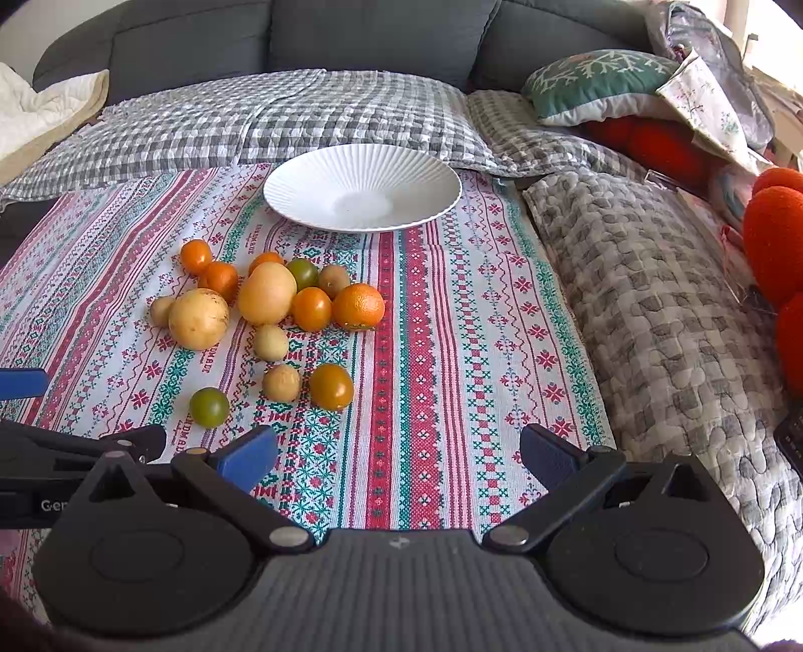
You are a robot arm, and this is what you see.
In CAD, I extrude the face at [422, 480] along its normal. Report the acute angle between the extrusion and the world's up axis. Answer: about 0 degrees
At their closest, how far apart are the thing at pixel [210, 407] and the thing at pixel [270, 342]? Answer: about 1.6 inches
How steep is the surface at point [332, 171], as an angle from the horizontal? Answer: about 26 degrees
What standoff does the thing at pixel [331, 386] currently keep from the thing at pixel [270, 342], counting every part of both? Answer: about 1.2 inches
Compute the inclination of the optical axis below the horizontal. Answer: about 48 degrees
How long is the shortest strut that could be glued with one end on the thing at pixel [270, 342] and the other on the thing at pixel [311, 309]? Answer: about 0.7 inches
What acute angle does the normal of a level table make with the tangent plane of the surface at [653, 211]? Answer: about 86 degrees
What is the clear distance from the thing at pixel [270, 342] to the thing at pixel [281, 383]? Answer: about 0.7 inches
